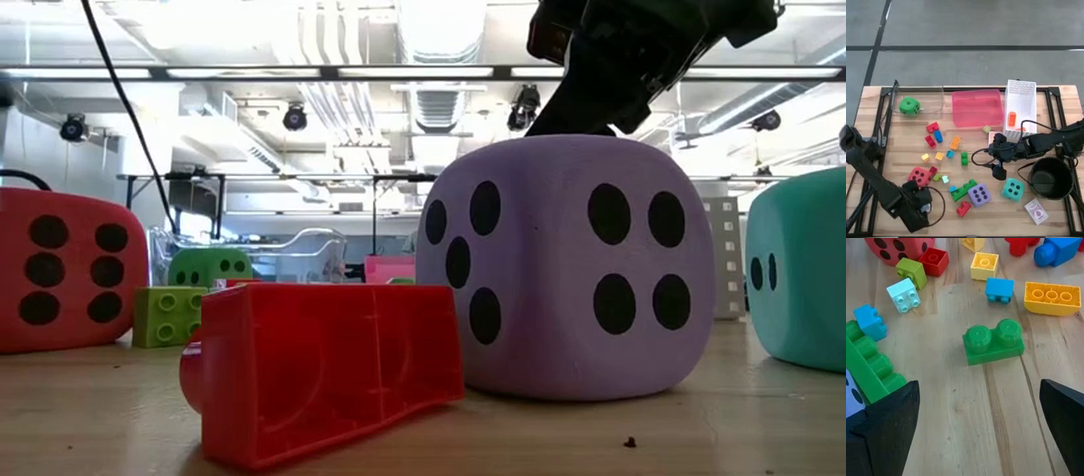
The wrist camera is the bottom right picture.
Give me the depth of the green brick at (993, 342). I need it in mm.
227 mm, roughly.
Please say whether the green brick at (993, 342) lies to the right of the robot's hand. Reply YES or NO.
YES
